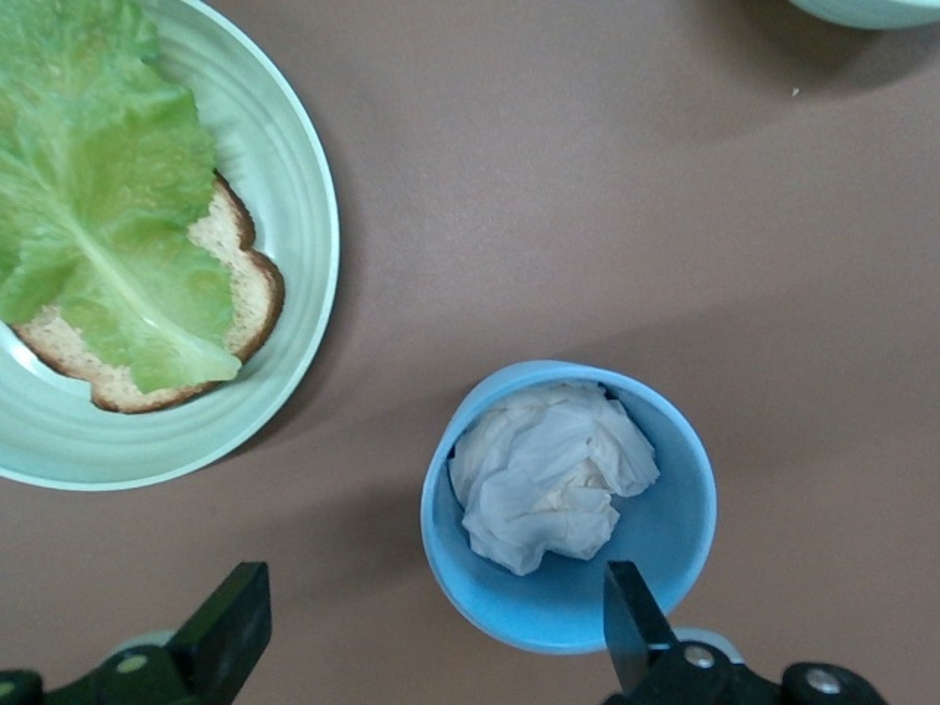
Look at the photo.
### To reach the cup at (547, 610), how far do I go left or right, up or down, forward or back?
right: 3.2 cm / down: 1.4 cm / forward: 0.6 cm

### Is the plate at (63, 444) less than 7.3 cm away from the gripper tips or not? (Y/N)
N

